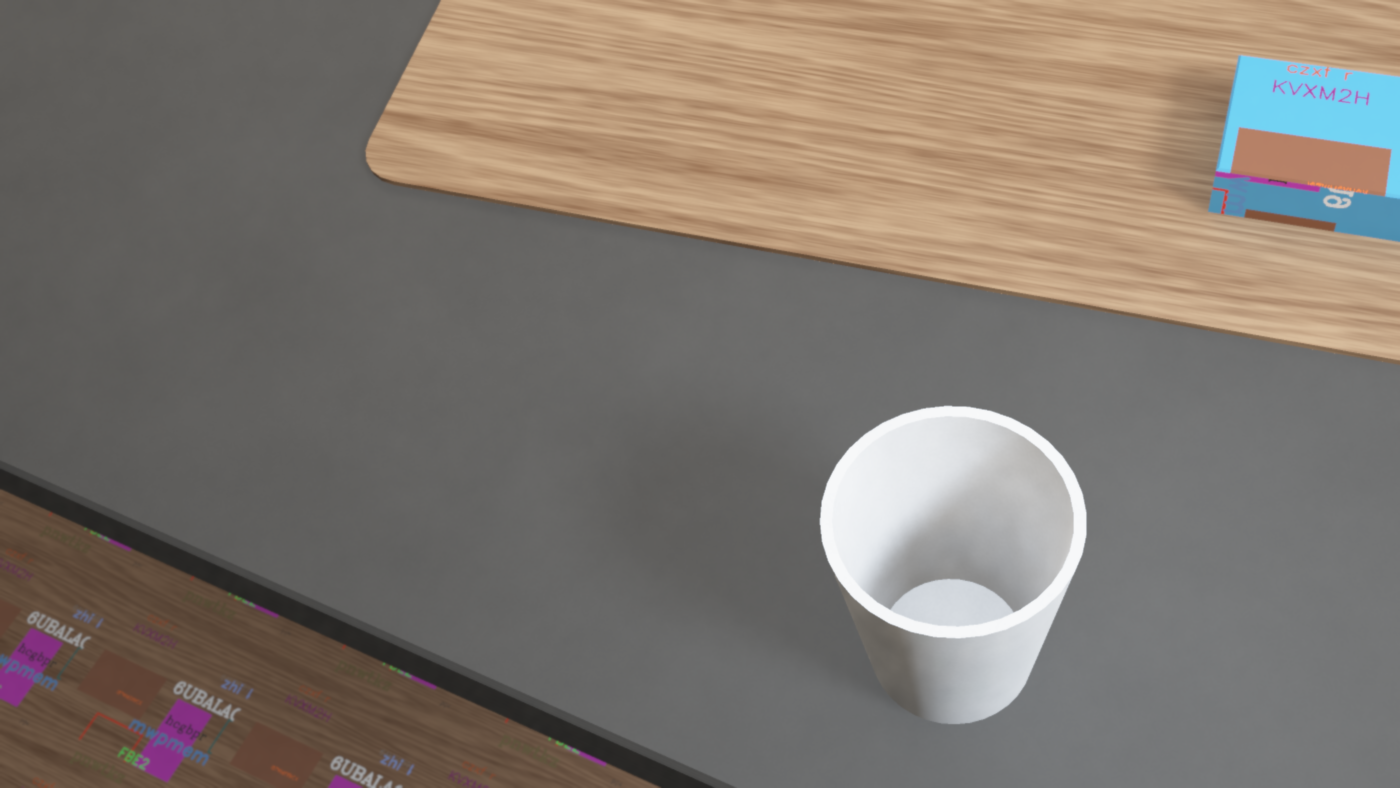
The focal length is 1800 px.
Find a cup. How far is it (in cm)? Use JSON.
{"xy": [953, 555], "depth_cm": 52.6}
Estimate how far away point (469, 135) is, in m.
0.657
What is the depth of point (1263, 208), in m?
0.589
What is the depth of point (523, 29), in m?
0.683
